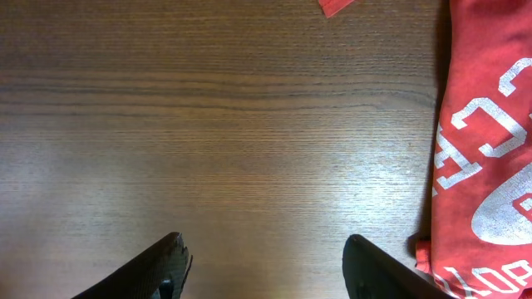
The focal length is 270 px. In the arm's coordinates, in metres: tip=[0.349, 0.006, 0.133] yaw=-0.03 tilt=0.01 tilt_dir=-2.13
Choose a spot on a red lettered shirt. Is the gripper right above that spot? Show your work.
Red lettered shirt: at (480, 252)
Spot straight below the gripper: (265, 118)
Error right in the image ≈ 0.186 m
Error up in the image ≈ -0.104 m
Image right, in the arm's axes = (cos(yaw), sin(yaw)) = (cos(-0.03), sin(-0.03)) = (1.000, -0.030)
Image up, in the arm's axes = (-sin(yaw), cos(yaw)) = (0.030, 1.000)
Move = error right · image right + error up · image up = 0.186 · (1.000, -0.030) + (-0.104) · (0.030, 1.000) = (0.183, -0.110) m
New position = tip + move = (0.349, 0.006) + (0.183, -0.110) = (0.532, -0.104) m
Length of the move = √(0.183² + (-0.110)²) = 0.214 m
Lined up (within 0.02 m)? 0.214 ≥ 0.02, so no
